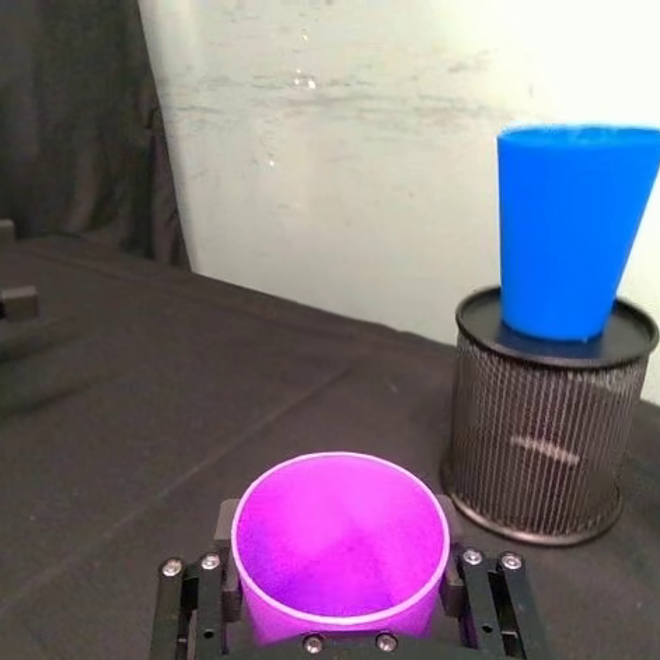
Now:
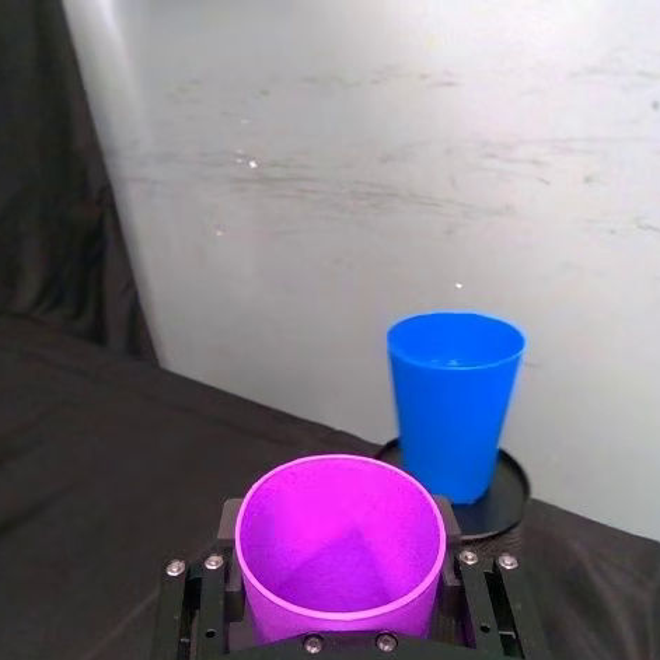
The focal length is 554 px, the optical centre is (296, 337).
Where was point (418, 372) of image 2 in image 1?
[539, 158]
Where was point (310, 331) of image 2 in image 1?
[362, 265]
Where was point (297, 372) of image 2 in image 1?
[346, 309]
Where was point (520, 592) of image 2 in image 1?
on the gripper
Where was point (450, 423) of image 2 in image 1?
[572, 226]
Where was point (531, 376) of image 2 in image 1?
hidden
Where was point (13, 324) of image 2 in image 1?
[62, 240]
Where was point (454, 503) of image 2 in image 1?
[562, 339]
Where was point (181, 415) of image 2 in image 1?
[234, 314]
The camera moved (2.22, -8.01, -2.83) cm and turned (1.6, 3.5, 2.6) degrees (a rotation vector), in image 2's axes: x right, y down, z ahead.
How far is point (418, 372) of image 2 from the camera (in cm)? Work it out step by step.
In image 1: (539, 158)
Lens distortion: small
Without the rotation = (539, 158) rotated by (-1.6, -3.5, -2.6) degrees = (490, 169)
Disparity in y = 169 - 372 = -203 px
Pixels from centre = 169 - 337 = -168 px
Depth = (focal length × move down - pixels from centre × move ahead) / disparity = (554 × (-8.01) - (-168) × (-2.83)) / (-203) = (-4437.54 - 475.44) / (-203) = -4912.98 / (-203) = 24.2 cm
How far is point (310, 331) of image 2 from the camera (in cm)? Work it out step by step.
In image 1: (362, 265)
Lens distortion: small
Without the rotation = (362, 265) rotated by (-1.6, -3.5, -2.6) degrees = (325, 279)
Disparity in y = 279 - 331 = -52 px
Pixels from centre = 279 - 337 = -58 px
Depth = (focal length × move down - pixels from centre × move ahead) / disparity = (554 × (-8.01) - (-58) × (-2.83)) / (-52) = (-4437.54 - 164.14) / (-52) = -4601.68 / (-52) = 88.5 cm
